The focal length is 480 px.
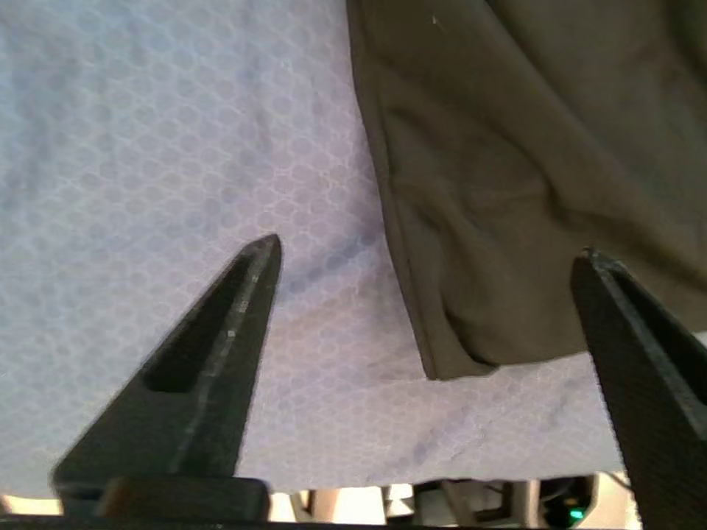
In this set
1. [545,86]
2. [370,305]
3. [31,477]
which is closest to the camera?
[545,86]

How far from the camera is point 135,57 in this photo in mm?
161

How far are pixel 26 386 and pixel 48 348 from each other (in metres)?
0.02

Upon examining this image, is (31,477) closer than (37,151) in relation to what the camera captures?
No

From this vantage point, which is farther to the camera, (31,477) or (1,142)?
(31,477)

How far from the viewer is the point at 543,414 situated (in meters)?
0.23

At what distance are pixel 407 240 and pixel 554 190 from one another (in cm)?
5.6

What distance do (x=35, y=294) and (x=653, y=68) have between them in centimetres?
23.9

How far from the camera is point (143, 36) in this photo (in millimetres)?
159

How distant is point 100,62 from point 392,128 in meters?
0.10

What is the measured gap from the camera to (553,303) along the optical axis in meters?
0.19

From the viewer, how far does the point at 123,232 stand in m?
0.18

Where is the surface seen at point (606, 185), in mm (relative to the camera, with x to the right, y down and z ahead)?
(89, -28, 162)

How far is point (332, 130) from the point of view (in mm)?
170

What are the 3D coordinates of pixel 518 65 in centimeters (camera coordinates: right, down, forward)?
(5.1, -6.2, 14.6)

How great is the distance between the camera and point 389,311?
192 millimetres

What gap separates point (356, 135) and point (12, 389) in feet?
0.57

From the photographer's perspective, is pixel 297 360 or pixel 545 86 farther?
pixel 297 360

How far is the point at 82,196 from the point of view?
0.17m

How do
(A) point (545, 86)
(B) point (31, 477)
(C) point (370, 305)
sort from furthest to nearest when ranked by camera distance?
(B) point (31, 477) > (C) point (370, 305) > (A) point (545, 86)

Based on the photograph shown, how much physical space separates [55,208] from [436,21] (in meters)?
0.14

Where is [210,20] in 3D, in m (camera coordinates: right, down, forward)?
(-0.045, -0.078, 0.159)

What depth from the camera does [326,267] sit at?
0.603 feet
